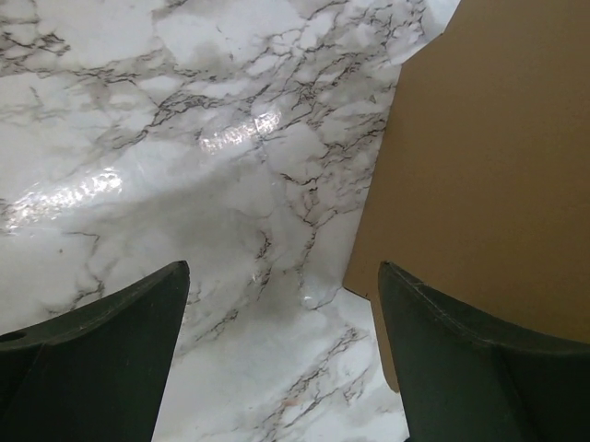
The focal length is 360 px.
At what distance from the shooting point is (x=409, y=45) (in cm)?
28.0

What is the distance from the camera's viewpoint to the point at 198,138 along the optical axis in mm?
222

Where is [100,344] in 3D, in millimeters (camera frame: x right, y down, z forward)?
(-46, 28, 84)

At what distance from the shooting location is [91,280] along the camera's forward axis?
204 millimetres

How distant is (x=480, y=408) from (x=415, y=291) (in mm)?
43

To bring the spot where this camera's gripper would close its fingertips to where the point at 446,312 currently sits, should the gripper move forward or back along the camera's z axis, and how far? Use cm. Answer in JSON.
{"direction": "back", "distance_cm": 5.8}

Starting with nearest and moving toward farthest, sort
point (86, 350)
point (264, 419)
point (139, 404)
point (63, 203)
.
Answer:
1. point (86, 350)
2. point (139, 404)
3. point (63, 203)
4. point (264, 419)

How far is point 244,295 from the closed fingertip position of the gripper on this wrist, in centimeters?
9.9

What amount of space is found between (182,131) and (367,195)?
0.451ft

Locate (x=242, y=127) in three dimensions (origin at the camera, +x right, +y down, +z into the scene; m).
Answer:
(-0.035, -0.063, 0.233)

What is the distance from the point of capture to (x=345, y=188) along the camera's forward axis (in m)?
0.265

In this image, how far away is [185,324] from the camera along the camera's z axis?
226 millimetres

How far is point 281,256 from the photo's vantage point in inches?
9.80

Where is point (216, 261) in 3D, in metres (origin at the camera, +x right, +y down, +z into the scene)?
(-0.052, 0.023, 0.231)

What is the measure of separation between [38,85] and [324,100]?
0.558ft

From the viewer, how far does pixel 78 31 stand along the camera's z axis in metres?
0.194

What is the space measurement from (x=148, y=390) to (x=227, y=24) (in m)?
0.211

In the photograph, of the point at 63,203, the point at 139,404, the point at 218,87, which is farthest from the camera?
the point at 218,87

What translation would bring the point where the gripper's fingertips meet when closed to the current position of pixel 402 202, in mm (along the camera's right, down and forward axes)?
(70, -33, 70)

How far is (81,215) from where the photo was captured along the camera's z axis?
0.656 ft

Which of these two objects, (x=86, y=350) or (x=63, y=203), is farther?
(x=63, y=203)

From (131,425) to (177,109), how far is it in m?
0.174

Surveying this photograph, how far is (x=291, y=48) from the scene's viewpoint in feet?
0.795

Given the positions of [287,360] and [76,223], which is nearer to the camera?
[76,223]

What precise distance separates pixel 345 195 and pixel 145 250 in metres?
0.141

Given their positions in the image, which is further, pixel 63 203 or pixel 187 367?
pixel 187 367

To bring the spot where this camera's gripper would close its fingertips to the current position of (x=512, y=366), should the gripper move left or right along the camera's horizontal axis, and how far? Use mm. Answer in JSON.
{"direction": "right", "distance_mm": 41}
